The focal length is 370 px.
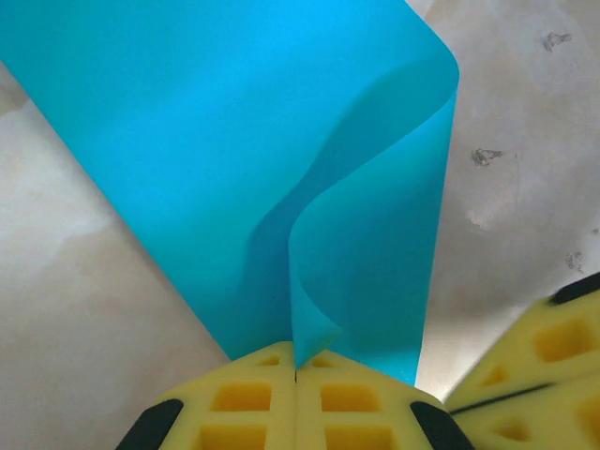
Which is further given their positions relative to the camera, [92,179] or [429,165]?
[429,165]

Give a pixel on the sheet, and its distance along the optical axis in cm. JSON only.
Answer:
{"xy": [234, 141], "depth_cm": 8.7}

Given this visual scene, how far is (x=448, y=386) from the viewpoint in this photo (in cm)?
11.3

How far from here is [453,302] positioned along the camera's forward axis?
0.113 metres

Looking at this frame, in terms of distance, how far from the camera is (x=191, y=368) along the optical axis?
0.088 m

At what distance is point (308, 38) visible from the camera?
0.092 metres

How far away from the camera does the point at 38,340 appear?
3.04 inches

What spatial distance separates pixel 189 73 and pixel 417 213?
69 mm

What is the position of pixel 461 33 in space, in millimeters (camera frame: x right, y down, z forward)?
(53, -61, 114)

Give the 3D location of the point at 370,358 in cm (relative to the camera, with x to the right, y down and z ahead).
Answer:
(2.1, 3.5, 9.9)

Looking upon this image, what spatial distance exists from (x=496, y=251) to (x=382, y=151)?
0.055 metres

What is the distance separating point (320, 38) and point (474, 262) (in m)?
0.081

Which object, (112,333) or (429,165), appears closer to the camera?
(112,333)

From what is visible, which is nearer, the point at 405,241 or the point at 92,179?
the point at 92,179

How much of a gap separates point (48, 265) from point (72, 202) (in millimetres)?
14

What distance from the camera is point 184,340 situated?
3.43 inches

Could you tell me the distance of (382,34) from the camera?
0.099 metres

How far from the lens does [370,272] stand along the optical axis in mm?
99
